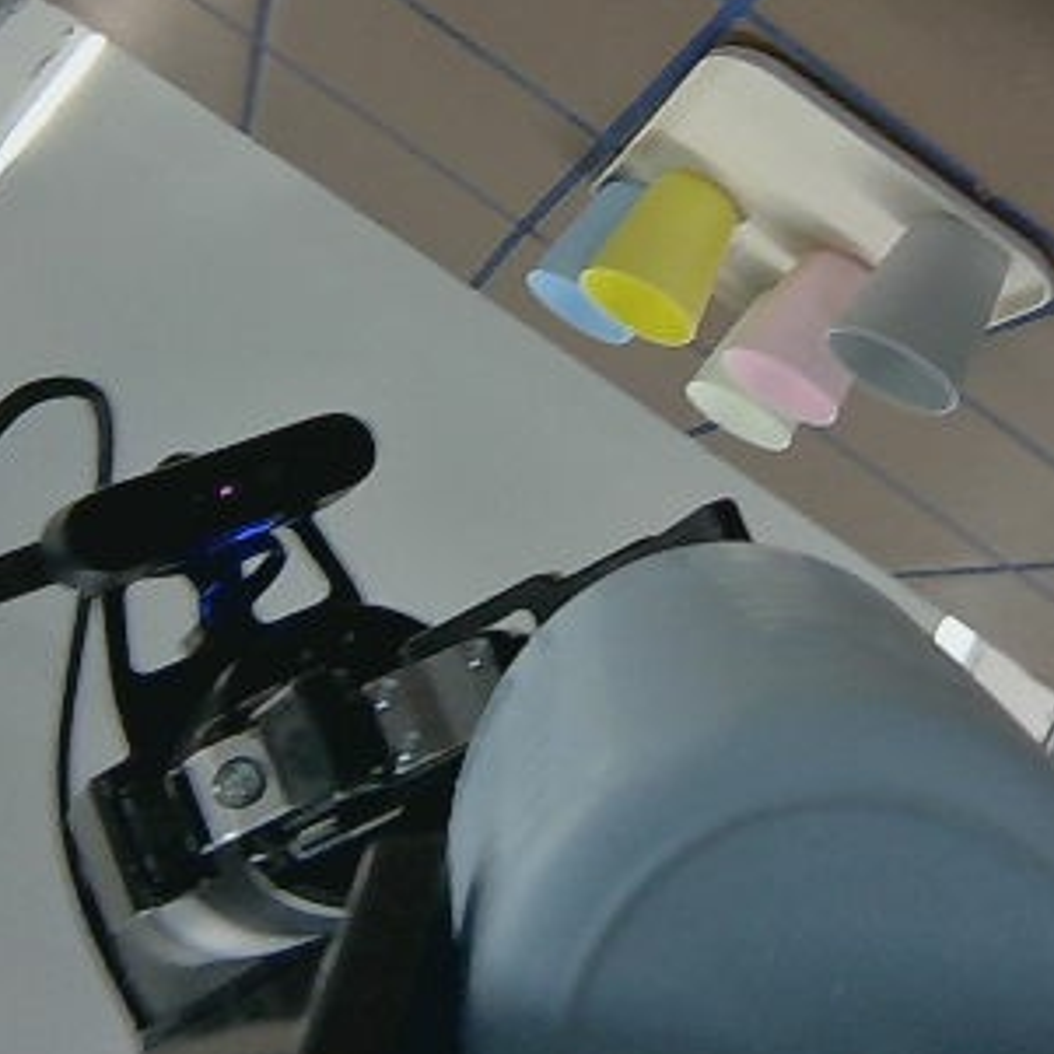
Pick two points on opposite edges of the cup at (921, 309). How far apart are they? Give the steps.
Physical size ≈ 5.3 cm
Edge pixels: (863, 287), (981, 332)
Size in the image = sqrt((981 - 863)^2 + (332 - 287)^2) = 126 px
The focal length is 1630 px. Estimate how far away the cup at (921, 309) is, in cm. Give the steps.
Distance from the camera = focal length * physical size / size in the image = 1630 * 5.3 / 126 = 68.6 cm
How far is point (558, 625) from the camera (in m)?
0.178
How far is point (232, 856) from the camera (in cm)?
35.3
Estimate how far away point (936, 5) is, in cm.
55.0
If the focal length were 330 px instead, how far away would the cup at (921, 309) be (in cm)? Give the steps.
Distance from the camera = focal length * physical size / size in the image = 330 * 5.3 / 126 = 13.9 cm
